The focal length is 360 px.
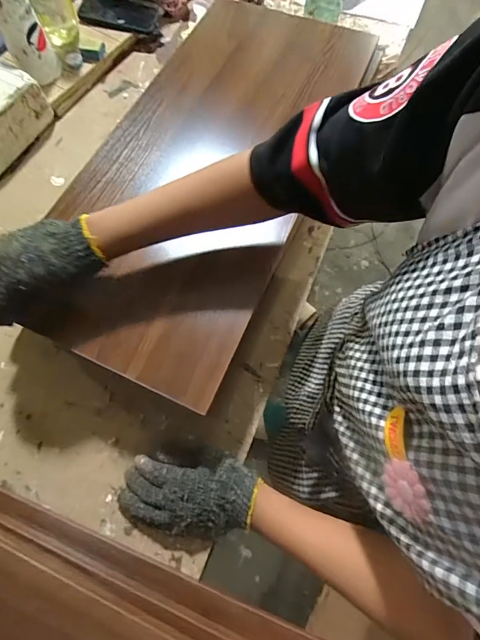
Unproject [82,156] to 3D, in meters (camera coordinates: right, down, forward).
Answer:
(-0.309, -0.321, 0.676)

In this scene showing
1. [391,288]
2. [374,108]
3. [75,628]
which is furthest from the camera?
[75,628]

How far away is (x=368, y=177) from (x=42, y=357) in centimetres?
50.4

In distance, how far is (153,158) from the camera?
529mm

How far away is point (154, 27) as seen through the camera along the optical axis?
81.3 cm

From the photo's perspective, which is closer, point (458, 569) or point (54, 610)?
point (458, 569)

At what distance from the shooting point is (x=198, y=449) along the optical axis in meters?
0.511

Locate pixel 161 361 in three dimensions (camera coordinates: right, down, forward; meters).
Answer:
(-0.091, 0.046, 0.419)

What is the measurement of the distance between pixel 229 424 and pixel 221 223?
28.0 centimetres

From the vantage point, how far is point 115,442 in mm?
517

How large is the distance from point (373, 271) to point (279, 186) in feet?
4.268

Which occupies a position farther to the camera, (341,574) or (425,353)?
(341,574)

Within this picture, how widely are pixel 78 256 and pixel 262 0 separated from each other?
2.990 feet

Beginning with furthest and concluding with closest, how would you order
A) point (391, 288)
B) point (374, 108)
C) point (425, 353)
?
point (391, 288) → point (374, 108) → point (425, 353)

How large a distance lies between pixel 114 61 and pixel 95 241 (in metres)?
0.635

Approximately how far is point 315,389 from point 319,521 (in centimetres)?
23.5

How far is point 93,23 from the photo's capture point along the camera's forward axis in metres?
0.784

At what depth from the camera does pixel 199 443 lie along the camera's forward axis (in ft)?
1.683

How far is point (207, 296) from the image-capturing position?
50.6cm

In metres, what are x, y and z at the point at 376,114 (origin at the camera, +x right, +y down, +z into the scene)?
(0.100, -0.152, 0.257)

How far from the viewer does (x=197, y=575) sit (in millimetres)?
467

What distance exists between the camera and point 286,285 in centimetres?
57.7

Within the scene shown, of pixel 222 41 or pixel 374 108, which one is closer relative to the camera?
pixel 374 108
